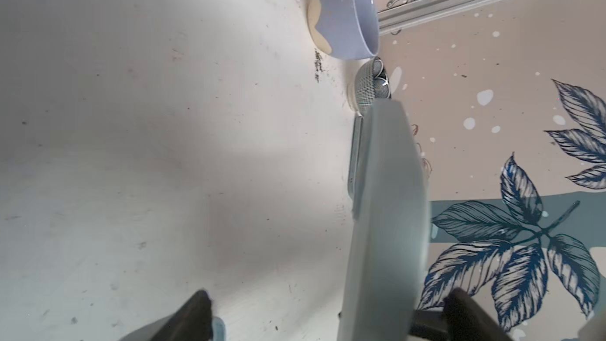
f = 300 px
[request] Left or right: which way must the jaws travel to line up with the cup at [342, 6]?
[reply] Hmm, right.
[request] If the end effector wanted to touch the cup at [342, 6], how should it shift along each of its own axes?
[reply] Move 2.3 centimeters right, 5.6 centimeters up and 32.7 centimeters forward.
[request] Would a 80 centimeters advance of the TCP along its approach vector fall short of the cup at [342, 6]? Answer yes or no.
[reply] No.
